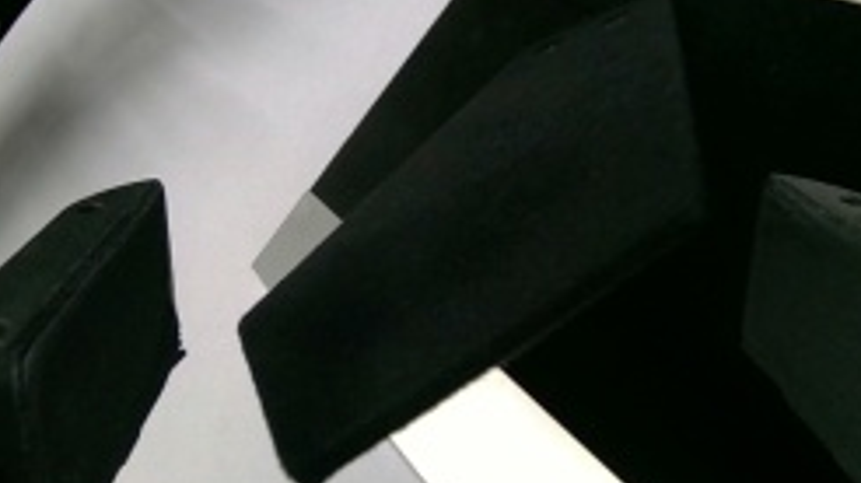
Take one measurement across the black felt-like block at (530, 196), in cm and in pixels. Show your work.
True size ≈ 7.0 cm
Edge pixels: (256, 381), (689, 89)
Size in pixels = √((689 − 256)² + (381 − 89)²) = 522 px
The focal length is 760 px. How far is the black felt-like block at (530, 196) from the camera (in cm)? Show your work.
Distance from the camera = focal length × true size ÷ size in pixels = 760 × 7.0 ÷ 522 = 10.2 cm
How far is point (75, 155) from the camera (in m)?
0.34
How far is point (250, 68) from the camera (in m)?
0.29
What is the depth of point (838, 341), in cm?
7.6
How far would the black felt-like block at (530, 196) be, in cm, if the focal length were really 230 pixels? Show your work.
Distance from the camera = focal length × true size ÷ size in pixels = 230 × 7.0 ÷ 522 = 3.1 cm
